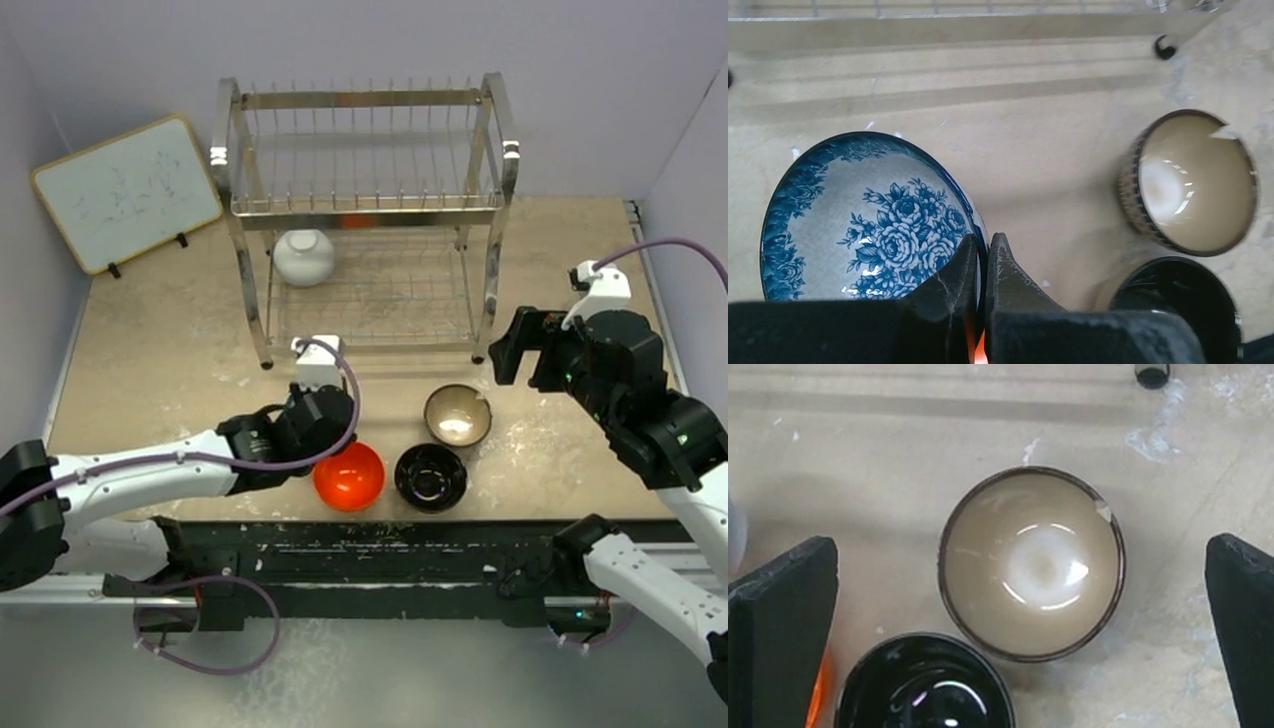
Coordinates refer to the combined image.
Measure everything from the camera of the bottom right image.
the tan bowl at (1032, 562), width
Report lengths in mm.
110 mm
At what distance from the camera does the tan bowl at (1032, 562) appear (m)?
0.417 m
